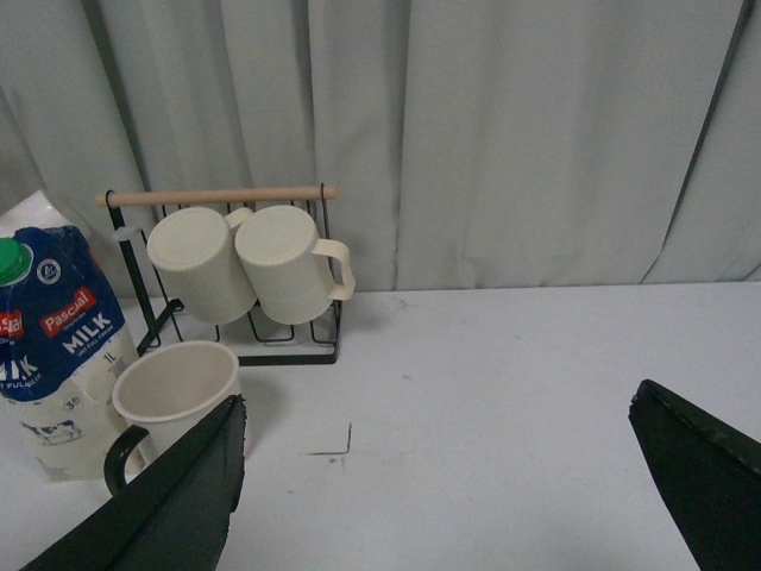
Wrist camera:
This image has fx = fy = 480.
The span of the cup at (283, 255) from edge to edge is 3.5 inches.
